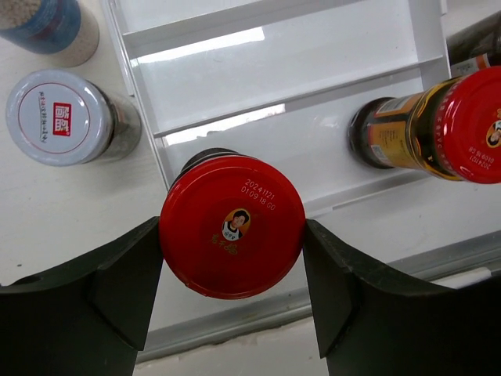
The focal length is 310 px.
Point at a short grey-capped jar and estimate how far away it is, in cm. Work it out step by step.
Position in the image: (63, 117)
Opposite edges: (51, 166), (90, 83)
Size in the image = sqrt((90 - 51)^2 + (166 - 83)^2) = 92 px
Physical size: about 5.9 cm
Distance = focal length * physical size / size in the image = 310 * 5.9 / 92 = 19.9 cm
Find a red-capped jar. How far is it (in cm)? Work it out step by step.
Position in the image: (232, 212)
Opposite edges: (199, 292), (264, 162)
Size in the image = sqrt((264 - 199)^2 + (292 - 162)^2) = 145 px
Physical size: about 6.4 cm
Distance = focal length * physical size / size in the image = 310 * 6.4 / 145 = 13.7 cm
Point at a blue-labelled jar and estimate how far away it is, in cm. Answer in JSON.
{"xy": [47, 23], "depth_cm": 20.5}
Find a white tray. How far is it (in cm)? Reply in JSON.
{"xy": [313, 63], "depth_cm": 28.9}
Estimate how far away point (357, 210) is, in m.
0.319
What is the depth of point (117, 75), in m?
0.281
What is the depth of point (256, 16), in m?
0.278
